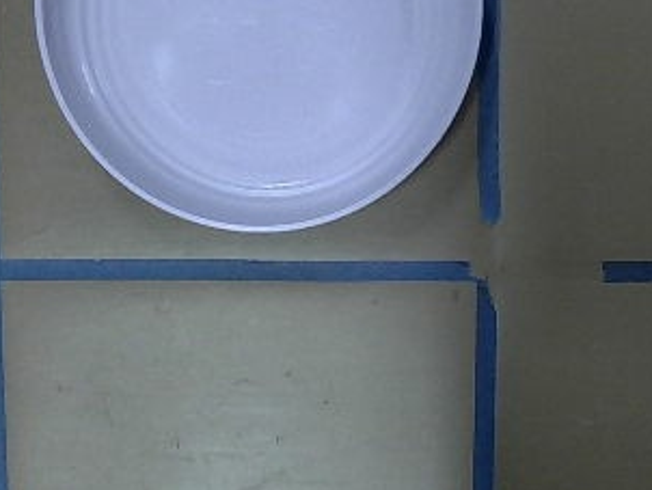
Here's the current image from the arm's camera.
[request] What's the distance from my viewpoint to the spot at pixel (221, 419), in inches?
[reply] Close to 19.4 inches.
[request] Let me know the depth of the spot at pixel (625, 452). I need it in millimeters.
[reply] About 473 millimeters from the camera.
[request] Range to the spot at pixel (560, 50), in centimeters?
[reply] Depth: 46.8 centimeters.
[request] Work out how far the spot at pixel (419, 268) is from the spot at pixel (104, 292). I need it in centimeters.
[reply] About 15.3 centimeters.
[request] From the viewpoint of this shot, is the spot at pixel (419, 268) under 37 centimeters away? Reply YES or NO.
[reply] NO
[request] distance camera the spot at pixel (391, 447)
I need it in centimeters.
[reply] 48.5 centimeters or so.
